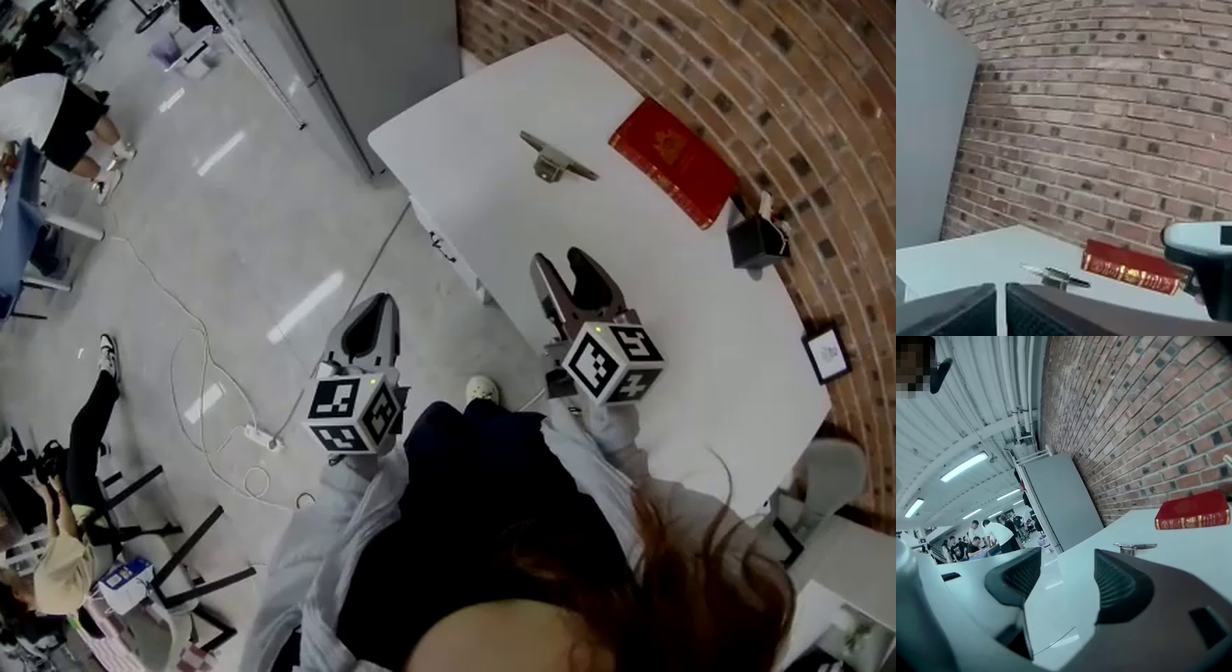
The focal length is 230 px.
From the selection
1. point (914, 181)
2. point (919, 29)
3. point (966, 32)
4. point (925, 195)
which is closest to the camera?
point (919, 29)

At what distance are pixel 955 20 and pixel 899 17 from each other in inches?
29.34

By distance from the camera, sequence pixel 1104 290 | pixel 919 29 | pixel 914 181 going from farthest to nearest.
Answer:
1. pixel 914 181
2. pixel 919 29
3. pixel 1104 290

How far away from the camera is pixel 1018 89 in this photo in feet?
3.17

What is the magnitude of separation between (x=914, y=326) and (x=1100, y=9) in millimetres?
1116

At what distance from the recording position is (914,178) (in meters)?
0.74

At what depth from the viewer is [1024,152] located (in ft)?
3.06

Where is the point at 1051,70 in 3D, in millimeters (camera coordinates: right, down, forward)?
(-37, -410, 928)

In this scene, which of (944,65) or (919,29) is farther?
(944,65)

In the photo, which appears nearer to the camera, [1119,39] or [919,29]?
[919,29]

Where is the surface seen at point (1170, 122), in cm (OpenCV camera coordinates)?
(36.7, -15.1, 78.2)

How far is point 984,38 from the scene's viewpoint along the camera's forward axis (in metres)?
1.06

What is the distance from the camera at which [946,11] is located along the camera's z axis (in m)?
1.18

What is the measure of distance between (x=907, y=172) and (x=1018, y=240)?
48.4cm

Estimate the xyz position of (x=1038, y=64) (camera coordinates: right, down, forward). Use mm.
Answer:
(-95, -453, 949)

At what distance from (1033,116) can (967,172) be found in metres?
0.41

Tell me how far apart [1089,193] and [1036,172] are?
22.3cm

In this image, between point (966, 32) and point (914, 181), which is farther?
point (966, 32)

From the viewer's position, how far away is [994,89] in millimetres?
1005

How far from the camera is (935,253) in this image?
0.44 metres

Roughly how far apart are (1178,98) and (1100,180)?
0.39 meters

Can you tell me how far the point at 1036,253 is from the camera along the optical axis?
2.111ft

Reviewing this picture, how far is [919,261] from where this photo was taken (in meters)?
0.38
